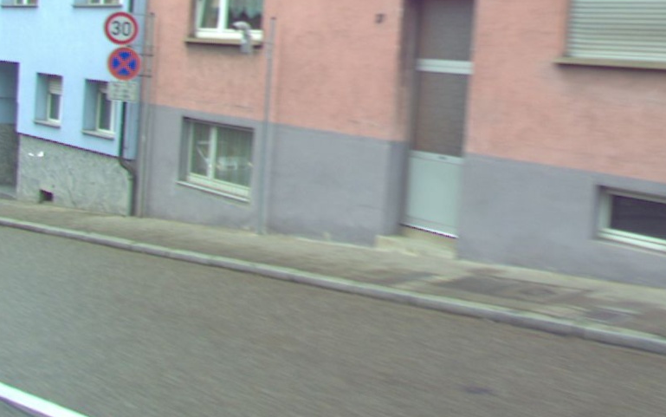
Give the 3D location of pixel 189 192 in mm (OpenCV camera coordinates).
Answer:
(-2393, -289, 15166)

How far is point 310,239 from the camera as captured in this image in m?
12.7

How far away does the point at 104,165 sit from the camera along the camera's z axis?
17.3 metres

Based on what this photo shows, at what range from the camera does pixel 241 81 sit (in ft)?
45.8

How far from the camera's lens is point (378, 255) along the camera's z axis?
11.2 m

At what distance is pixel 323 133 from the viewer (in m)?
12.4

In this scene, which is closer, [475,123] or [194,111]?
[475,123]

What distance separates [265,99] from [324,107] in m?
1.47

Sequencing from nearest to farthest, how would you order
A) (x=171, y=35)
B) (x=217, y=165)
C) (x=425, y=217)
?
1. (x=425, y=217)
2. (x=217, y=165)
3. (x=171, y=35)

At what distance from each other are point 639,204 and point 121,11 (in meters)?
10.4

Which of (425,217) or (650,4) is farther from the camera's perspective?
(425,217)

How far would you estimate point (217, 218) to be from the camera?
14.5 m

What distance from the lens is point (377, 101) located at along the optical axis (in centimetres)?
1153

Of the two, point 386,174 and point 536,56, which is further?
point 386,174

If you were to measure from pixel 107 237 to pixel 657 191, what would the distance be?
8566mm

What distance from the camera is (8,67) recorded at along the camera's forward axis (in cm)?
2221

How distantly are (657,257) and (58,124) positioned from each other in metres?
14.4

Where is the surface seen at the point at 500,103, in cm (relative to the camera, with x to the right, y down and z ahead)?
(196, -119, 993)

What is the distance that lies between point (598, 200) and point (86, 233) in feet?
27.5

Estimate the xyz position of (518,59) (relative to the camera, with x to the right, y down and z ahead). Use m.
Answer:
(2.13, -1.65, 9.69)

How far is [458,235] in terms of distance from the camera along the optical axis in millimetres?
10491

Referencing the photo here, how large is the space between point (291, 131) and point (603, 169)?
213 inches

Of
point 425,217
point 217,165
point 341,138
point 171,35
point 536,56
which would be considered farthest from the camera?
point 171,35
